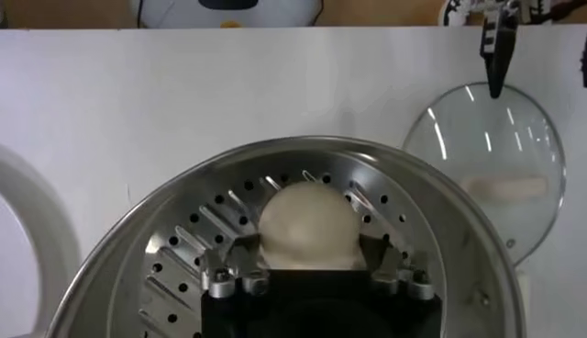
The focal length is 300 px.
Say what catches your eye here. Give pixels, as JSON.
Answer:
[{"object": "bun", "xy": [304, 225]}]

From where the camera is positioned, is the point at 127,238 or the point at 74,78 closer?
the point at 127,238

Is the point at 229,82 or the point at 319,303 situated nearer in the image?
the point at 319,303

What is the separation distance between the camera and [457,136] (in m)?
0.433

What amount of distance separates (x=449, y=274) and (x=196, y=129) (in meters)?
0.307

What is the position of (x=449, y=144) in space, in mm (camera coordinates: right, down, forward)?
(221, -37, 431)

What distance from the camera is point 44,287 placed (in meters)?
0.325

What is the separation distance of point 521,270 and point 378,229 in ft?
1.195

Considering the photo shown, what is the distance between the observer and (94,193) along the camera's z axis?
0.341 m

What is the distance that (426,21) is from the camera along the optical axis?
1.156 m

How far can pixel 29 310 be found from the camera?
0.310 meters

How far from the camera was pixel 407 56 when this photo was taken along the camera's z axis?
41.5 cm

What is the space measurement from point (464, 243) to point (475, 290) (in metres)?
0.042

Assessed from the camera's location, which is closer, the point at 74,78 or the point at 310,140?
the point at 310,140

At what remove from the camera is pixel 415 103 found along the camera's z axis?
16.59 inches

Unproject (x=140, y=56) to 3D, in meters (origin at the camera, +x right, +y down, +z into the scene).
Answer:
(-0.181, -0.131, 0.345)

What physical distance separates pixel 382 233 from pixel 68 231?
34.3 cm

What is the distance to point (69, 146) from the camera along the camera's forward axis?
1.095 ft
